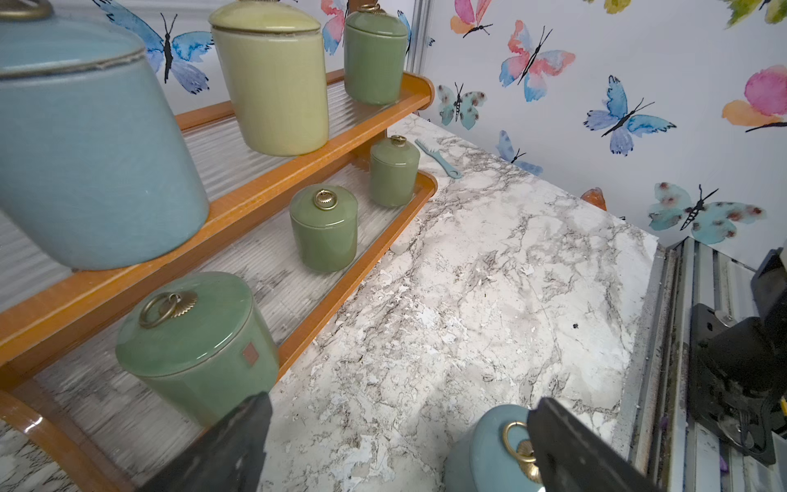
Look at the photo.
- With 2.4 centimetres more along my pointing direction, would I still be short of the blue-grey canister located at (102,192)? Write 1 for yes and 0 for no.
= 1
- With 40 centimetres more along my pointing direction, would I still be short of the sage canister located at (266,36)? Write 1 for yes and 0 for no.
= 0
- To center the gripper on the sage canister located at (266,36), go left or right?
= left
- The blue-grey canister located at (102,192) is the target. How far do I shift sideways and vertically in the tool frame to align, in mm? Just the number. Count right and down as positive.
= (-127, -55)
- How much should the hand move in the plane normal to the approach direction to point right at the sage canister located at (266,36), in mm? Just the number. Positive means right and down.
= (-88, -125)
